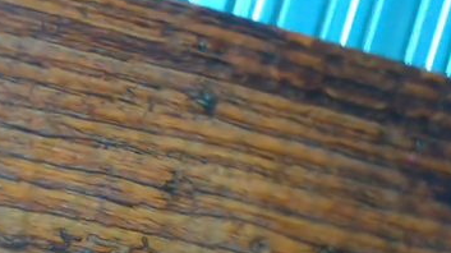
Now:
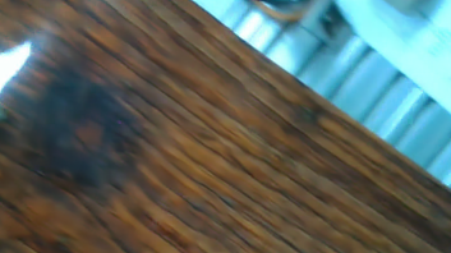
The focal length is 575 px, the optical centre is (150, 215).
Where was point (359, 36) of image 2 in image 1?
out of view
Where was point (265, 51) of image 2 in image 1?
out of view
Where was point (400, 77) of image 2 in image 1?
out of view
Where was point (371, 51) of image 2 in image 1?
out of view
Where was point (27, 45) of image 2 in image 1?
out of view
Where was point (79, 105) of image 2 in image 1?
out of view
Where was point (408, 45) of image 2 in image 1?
out of view
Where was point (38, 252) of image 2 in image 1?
out of view
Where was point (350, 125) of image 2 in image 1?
out of view
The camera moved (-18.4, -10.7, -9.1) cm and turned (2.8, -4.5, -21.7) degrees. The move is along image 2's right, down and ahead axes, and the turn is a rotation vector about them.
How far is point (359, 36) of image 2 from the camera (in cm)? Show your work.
Match in image 1: out of view, so can't triangulate
Depth by eye ≈ 59.0 cm
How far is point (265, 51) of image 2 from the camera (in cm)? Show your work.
Match in image 1: out of view, so can't triangulate
Depth by eye ≈ 59.4 cm
